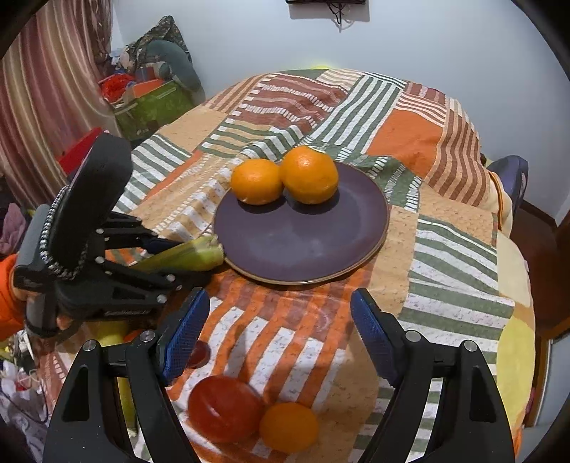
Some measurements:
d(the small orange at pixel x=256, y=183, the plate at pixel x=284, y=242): 2.8 inches
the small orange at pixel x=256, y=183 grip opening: 2.3 inches
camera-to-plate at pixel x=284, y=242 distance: 8.9 inches
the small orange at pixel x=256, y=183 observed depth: 9.3 inches
